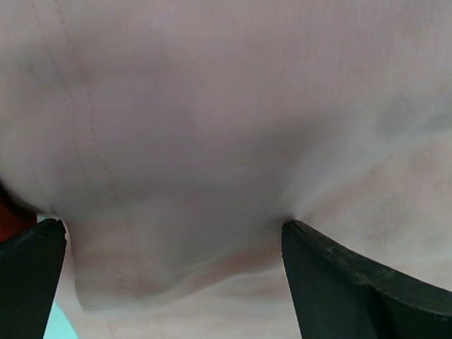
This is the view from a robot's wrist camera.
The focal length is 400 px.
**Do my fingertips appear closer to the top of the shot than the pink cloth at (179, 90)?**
No.

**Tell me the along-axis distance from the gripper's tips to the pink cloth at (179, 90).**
Looks like 0.021 meters.

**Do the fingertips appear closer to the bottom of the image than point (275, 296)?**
No.

